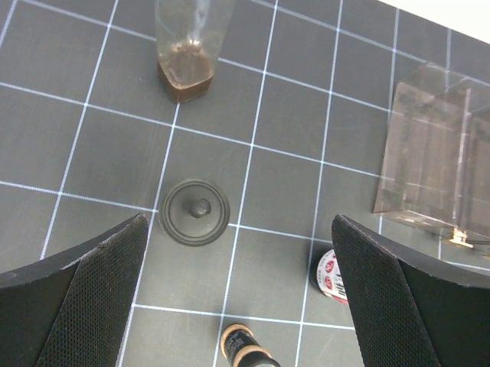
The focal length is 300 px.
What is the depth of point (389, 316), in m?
0.093
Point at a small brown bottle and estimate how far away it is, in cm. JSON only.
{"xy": [245, 347], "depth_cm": 29.1}
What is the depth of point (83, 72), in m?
0.357
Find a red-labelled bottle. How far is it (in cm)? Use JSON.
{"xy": [331, 276], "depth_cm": 33.7}
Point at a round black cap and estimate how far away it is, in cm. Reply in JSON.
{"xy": [194, 211], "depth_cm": 22.5}
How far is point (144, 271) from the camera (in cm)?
34.4
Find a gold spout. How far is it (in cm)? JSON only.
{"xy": [459, 238], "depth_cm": 41.9}
